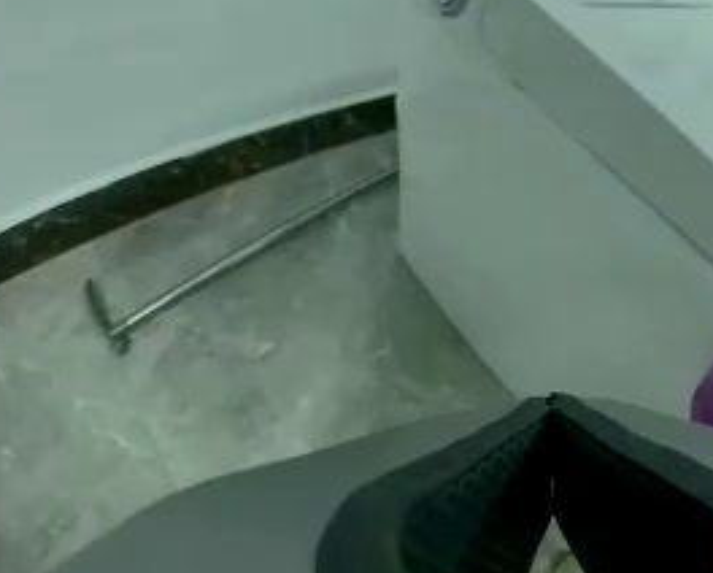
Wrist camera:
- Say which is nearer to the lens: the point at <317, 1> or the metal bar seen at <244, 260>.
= point at <317, 1>
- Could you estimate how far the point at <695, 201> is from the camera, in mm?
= 174
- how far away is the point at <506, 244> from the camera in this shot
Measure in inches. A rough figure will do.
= 15
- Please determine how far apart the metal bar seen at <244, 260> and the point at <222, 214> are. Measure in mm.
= 98
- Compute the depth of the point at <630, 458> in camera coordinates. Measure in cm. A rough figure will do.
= 7
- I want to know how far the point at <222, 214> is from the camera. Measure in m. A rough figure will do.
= 0.71
